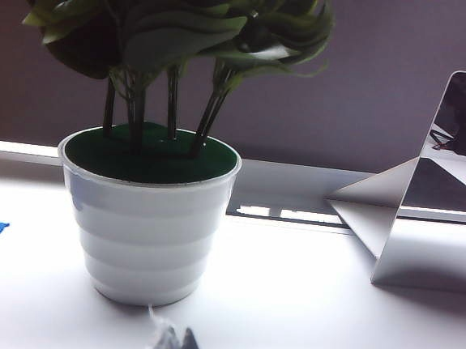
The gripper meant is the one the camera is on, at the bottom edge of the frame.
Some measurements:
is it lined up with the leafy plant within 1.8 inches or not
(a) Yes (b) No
b
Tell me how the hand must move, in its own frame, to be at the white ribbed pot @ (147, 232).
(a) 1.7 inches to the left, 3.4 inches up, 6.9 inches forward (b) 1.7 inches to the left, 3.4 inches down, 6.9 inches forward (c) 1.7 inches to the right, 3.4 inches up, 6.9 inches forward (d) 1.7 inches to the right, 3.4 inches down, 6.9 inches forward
b
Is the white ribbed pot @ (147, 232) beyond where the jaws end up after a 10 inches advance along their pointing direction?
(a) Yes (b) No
b
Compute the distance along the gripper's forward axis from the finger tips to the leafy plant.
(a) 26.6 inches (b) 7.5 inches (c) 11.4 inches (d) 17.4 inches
b
